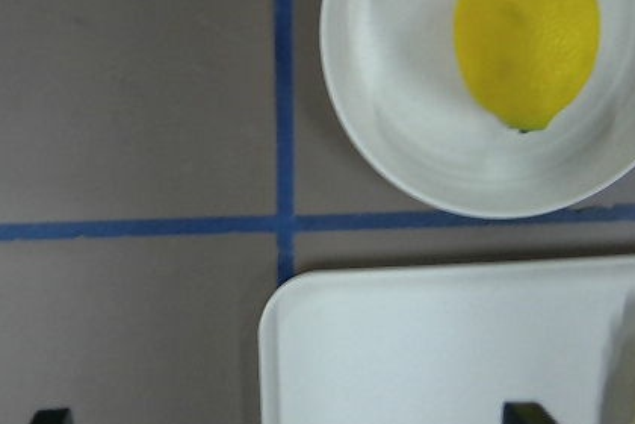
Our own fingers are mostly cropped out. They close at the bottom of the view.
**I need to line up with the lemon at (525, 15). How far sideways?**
11.8 cm to the right

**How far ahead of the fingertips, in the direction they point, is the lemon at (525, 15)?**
16.6 cm

